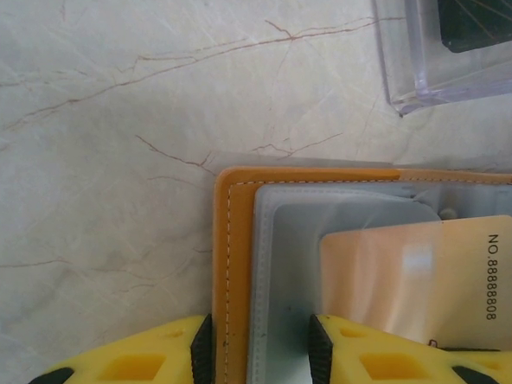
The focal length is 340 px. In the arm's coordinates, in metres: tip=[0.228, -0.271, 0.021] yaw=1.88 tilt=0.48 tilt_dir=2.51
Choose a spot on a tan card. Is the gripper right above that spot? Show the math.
Tan card: at (432, 283)
Where the gripper would land: (261, 332)
Gap right in the image: about 0.050 m
Gap up in the image: about 0.010 m
Image right, in the arm's axes = (cos(yaw), sin(yaw)) = (cos(1.88), sin(1.88)) = (-0.304, 0.953)
Image up, in the arm's axes = (-sin(yaw), cos(yaw)) = (-0.953, -0.304)
Move = gap right * image right + gap up * image up = 0.050 * (-0.304, 0.953) + 0.010 * (-0.953, -0.304) = (-0.025, 0.045) m
Target = tip + move = (0.228, -0.271) + (-0.025, 0.045) = (0.203, -0.226) m
Length of the move = sqrt((-0.025)^2 + 0.045^2) = 0.051 m
Lined up (within 0.02 m)? 0.051 >= 0.02, so no
